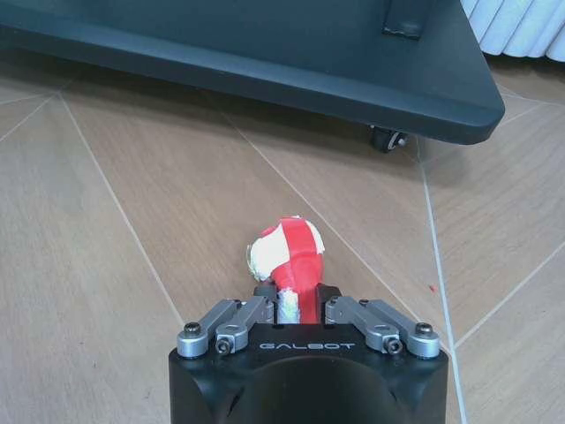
Prompt: Depth estimate for the caster at [387, 138], please. I need it in centimeters. Tell me briefly.
Response: The caster at [387, 138] is at a depth of 34.8 cm.

Prompt: What's the depth to pixel [474, 139]? I need it in centimeters. Use a full sentence.
Response: From the viewpoint of this photo, pixel [474, 139] is 28.5 cm away.

Prompt: Estimate the camera's range to the red-and-white packet at [287, 252]. I need it in centimeters. Use a full sentence.
Response: The picture puts the red-and-white packet at [287, 252] at a depth of 20.8 cm.

Prompt: Can you see whether pixel [139, 280] or pixel [500, 18] is farther from the camera? Use a full sentence.
Response: Depth comparison of pixel [139, 280] and pixel [500, 18]: the farther is pixel [500, 18].

